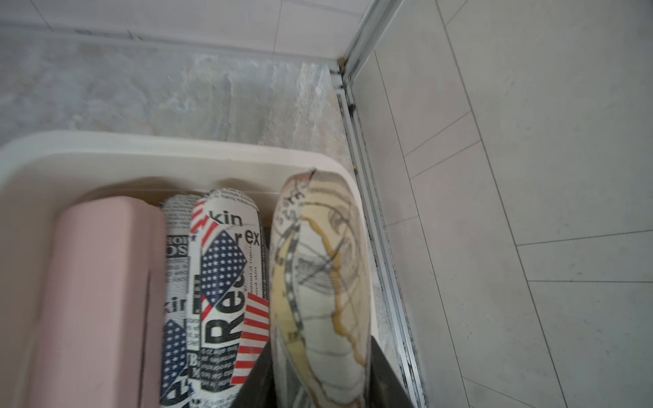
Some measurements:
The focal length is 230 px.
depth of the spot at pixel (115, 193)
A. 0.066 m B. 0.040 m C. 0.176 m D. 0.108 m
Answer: C
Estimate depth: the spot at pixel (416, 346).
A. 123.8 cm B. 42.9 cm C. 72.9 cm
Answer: B
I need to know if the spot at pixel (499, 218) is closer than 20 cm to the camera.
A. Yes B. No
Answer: B
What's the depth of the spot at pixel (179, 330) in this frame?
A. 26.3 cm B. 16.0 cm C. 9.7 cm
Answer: B
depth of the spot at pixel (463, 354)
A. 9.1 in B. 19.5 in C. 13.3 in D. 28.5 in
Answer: C
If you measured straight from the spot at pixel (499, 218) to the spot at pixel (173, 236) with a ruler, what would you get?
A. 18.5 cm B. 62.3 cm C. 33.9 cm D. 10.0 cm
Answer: C
